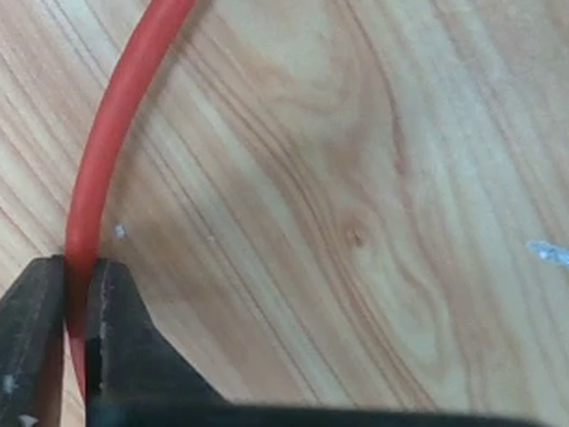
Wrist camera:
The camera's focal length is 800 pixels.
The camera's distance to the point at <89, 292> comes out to 120 mm.
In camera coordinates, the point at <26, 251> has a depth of 148 mm.
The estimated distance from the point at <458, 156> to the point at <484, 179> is 6 mm.
